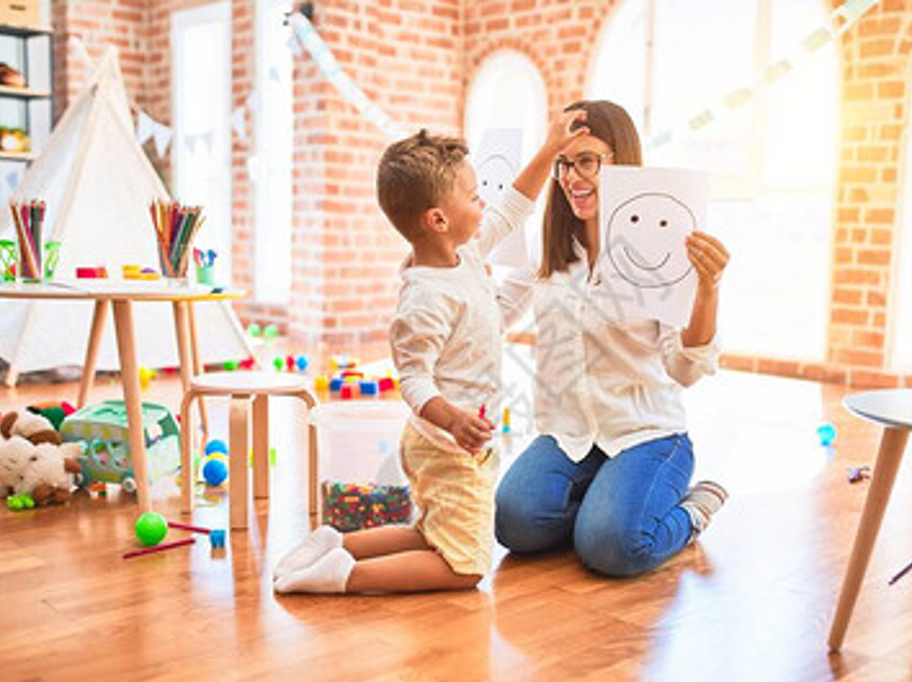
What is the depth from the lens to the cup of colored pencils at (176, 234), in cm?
243.2
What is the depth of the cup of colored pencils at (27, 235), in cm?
223.8
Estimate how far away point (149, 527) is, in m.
2.02
